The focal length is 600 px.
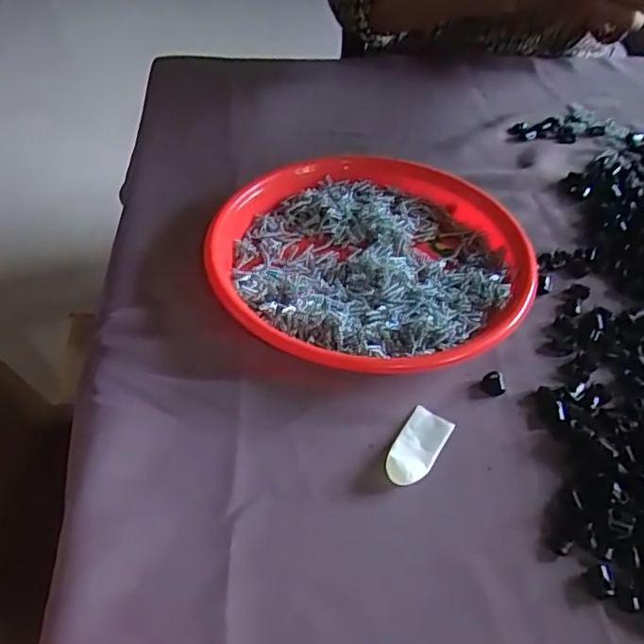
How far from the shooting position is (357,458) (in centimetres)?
35.5

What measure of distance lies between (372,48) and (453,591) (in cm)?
57.7

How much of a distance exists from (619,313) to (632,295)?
23mm

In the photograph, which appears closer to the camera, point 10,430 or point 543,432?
point 543,432

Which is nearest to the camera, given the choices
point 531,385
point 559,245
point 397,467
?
point 397,467

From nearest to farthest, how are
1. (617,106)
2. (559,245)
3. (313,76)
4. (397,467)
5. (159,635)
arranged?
(159,635), (397,467), (559,245), (617,106), (313,76)

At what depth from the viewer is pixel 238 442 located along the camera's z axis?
1.170ft

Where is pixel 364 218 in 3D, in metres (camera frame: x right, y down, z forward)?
(0.035, -0.084, 0.492)

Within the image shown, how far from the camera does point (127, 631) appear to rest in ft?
0.942

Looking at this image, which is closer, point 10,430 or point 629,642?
point 629,642

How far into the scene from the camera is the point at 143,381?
386mm

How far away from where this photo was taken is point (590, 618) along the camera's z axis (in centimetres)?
29.9

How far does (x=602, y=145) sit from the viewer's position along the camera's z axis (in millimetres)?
595

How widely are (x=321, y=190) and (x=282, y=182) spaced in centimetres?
3.4

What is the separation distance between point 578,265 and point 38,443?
0.613 m

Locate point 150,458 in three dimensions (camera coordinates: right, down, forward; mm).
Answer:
(-100, 79, 352)

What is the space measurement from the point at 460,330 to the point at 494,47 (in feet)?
1.467

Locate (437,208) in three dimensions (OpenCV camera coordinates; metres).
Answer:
(0.098, -0.097, 0.513)

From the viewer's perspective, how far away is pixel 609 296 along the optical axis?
45.2 centimetres

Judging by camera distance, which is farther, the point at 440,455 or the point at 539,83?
the point at 539,83

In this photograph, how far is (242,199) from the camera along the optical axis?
1.556 feet

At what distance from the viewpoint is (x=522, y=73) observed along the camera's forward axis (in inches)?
27.30

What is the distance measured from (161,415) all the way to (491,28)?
1.894ft
